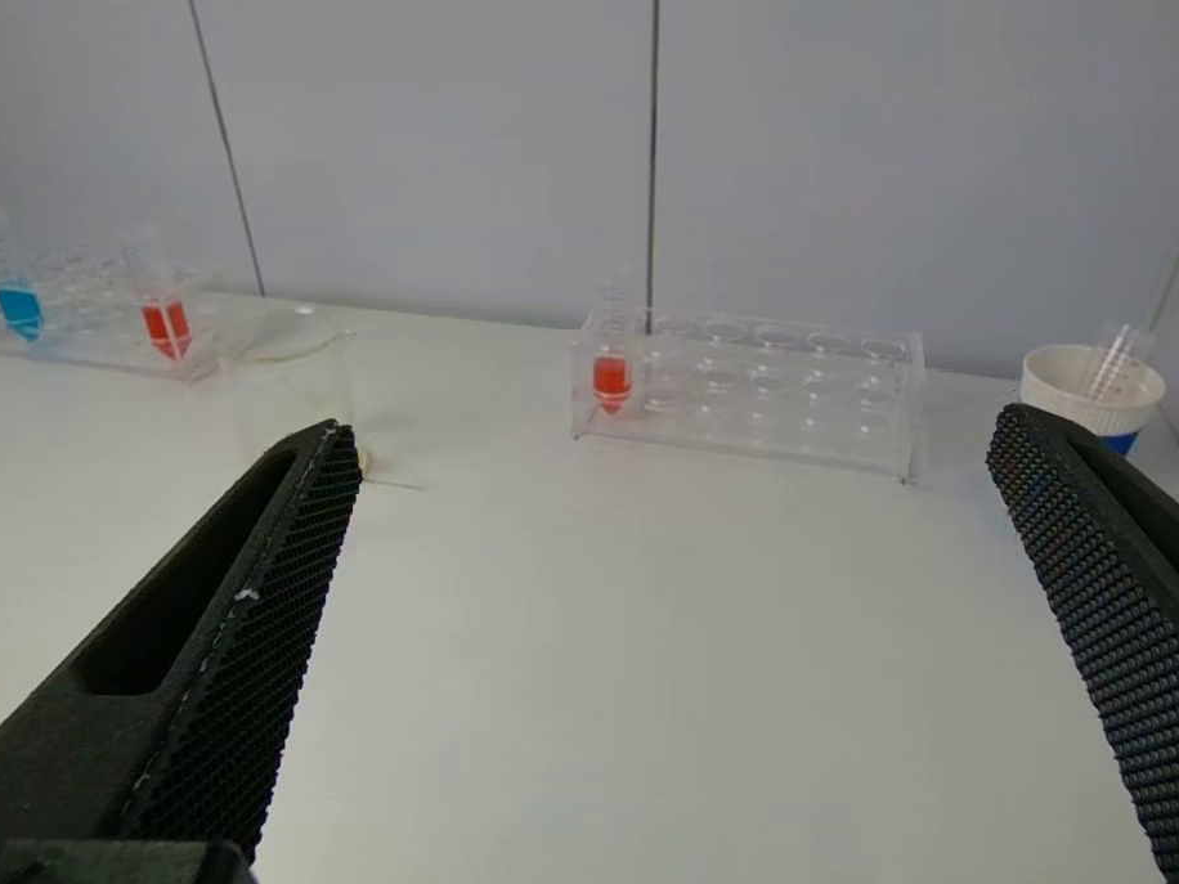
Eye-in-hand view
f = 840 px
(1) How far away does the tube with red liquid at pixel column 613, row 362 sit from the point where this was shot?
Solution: 589mm.
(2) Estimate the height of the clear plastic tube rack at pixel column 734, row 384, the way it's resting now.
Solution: 54mm.
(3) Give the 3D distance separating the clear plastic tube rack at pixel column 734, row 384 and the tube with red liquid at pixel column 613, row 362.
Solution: 124mm.
